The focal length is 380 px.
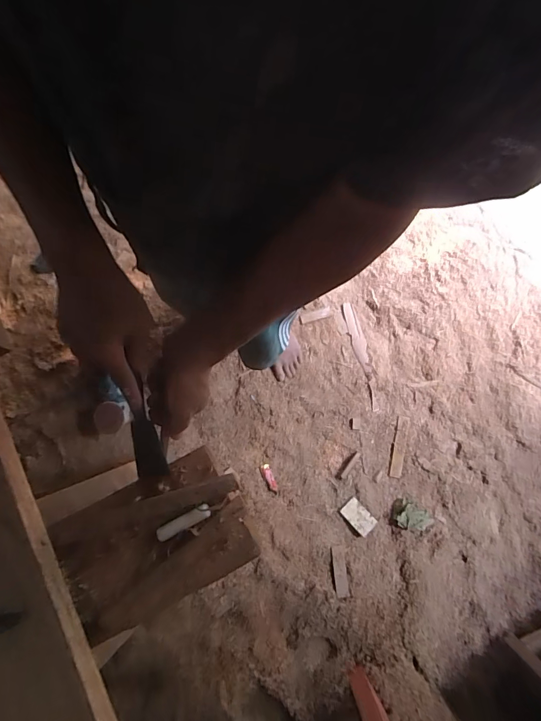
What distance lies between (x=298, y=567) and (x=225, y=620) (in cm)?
21.7

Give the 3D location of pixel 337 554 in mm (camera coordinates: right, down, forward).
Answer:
(179, 522, 1025)

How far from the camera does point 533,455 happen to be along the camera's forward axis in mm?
1106

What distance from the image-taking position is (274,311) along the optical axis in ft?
1.21

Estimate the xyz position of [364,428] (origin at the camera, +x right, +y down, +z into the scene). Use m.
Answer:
(0.289, 0.210, 1.171)

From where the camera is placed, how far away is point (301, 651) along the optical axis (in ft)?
3.09

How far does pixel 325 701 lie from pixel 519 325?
1157 mm

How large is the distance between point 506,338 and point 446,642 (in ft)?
2.87

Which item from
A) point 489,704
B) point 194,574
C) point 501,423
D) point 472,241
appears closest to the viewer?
point 194,574

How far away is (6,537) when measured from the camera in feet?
1.40

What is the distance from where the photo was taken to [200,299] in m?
0.36

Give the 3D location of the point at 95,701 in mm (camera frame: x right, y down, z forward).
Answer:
(-185, 363, 406)

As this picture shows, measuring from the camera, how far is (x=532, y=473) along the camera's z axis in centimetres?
109.6

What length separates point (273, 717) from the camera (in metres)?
0.88

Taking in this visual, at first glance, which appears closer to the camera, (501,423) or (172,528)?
(172,528)

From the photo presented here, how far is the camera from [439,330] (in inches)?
49.16

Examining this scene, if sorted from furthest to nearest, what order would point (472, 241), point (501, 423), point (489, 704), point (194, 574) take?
1. point (472, 241)
2. point (501, 423)
3. point (489, 704)
4. point (194, 574)

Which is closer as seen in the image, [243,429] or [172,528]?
[172,528]

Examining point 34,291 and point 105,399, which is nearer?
point 105,399

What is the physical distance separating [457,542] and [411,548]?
137 millimetres

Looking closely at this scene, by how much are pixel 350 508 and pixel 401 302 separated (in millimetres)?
674

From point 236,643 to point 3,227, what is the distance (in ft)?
4.94

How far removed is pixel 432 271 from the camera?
4.207ft
